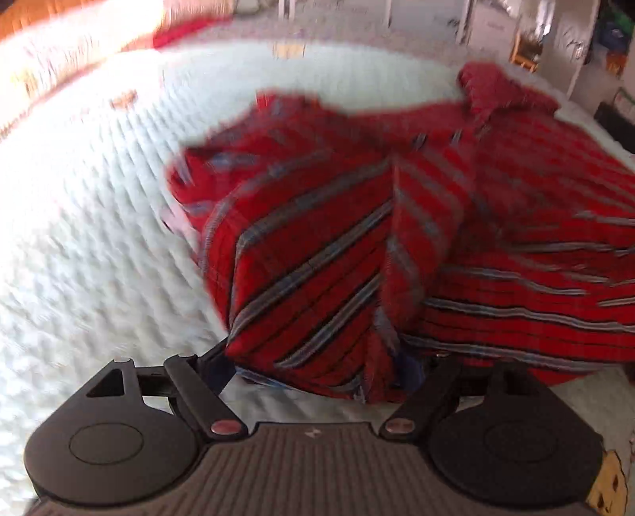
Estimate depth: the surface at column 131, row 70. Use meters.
0.51 m.
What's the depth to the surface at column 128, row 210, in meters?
0.24 m or so.
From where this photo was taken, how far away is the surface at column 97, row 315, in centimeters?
About 17 cm from the camera.
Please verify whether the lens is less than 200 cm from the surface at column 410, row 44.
yes
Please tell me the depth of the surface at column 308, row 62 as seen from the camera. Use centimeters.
51 cm or so.
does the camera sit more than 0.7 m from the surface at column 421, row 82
no
